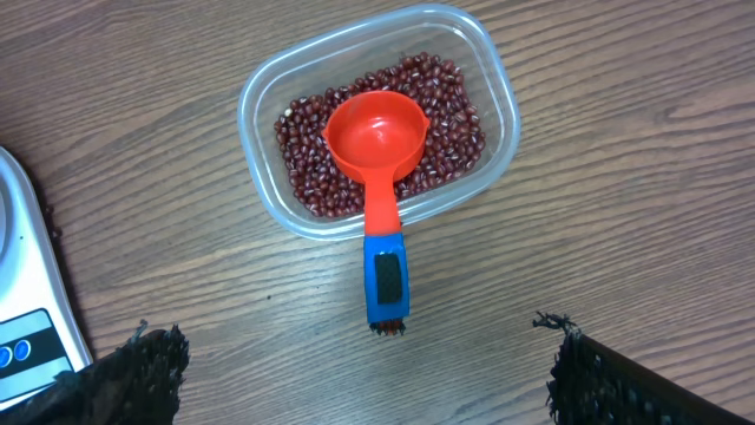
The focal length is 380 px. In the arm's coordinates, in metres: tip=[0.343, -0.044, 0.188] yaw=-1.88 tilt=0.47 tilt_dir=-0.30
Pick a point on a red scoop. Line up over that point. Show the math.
Red scoop: at (376, 139)
Going straight down, the gripper lands at: (375, 286)
Error right in the image ≈ 0.000 m
Error up in the image ≈ 0.089 m
Image right, in the arm's axes = (cos(yaw), sin(yaw)) = (cos(-1.88), sin(-1.88)) = (-0.304, -0.953)
Image up, in the arm's axes = (-sin(yaw), cos(yaw)) = (0.953, -0.304)
Move = error right × image right + error up × image up = 0.000 × (-0.304, -0.953) + 0.089 × (0.953, -0.304) = (0.085, -0.027) m
Goal = tip + move = (0.343, -0.044) + (0.085, -0.027) = (0.428, -0.071) m
Length of the move = √(0.085² + (-0.027)²) = 0.089 m
Already lined up (within 0.02 m)? 0.089 ≥ 0.02, so no
